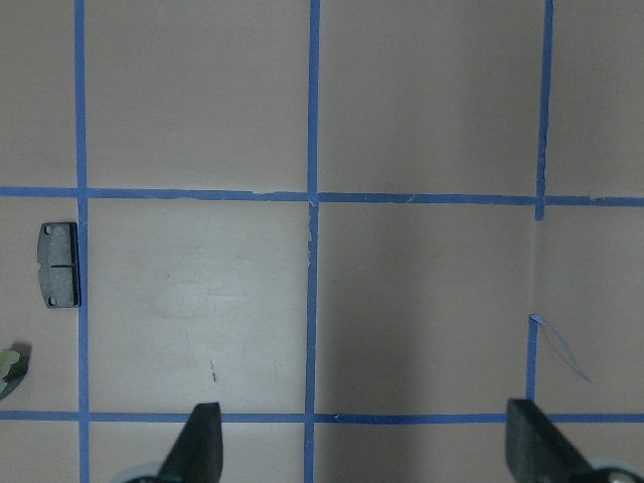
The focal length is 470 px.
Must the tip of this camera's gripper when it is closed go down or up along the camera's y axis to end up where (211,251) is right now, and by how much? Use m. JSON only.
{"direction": "up", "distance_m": 0.048}

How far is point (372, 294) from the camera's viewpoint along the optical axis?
0.499 m

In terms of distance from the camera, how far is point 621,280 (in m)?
0.506

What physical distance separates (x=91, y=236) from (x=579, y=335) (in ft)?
1.752

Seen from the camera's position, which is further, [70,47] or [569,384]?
[569,384]

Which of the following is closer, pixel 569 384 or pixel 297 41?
pixel 297 41

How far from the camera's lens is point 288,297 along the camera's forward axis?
49.6cm

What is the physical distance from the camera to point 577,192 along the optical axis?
49.8 cm

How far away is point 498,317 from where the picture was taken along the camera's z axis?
504mm

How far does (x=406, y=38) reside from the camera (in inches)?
19.01

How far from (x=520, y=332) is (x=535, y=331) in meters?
0.017

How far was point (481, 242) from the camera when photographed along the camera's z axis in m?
0.499

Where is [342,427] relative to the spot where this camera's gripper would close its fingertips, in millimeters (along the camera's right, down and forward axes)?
(6, 145, 346)

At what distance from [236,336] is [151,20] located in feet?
1.111

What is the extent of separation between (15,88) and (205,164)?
0.682ft

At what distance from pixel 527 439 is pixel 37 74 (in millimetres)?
541

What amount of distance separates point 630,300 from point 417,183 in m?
0.269

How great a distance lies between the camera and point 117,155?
18.96 inches

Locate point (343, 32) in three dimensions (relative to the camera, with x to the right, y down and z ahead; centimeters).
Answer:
(1.8, -21.5, 48.1)

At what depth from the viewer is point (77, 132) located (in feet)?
1.571

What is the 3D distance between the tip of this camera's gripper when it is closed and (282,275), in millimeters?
340

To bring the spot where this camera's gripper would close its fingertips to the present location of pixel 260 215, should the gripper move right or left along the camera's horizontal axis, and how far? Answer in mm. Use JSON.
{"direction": "left", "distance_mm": 82}

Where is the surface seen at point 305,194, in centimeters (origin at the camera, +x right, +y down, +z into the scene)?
(-2.2, -4.8, 49.0)

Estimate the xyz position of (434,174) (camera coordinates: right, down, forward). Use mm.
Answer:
(114, -70, 493)
